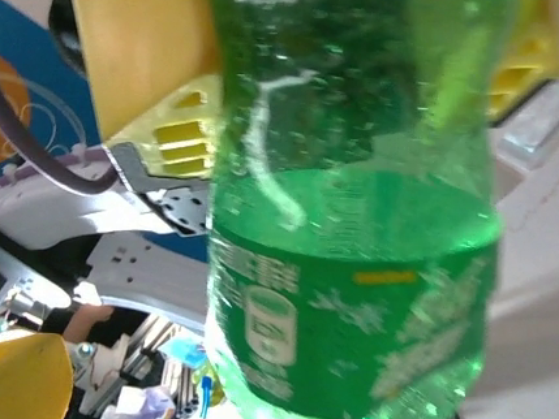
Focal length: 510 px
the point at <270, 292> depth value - 90 millimetres.
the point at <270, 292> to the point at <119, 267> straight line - 402 millimetres.
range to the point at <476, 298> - 95 millimetres.
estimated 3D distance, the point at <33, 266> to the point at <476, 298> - 418 millimetres.
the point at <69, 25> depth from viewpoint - 227 millimetres.
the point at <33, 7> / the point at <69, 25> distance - 494 millimetres.
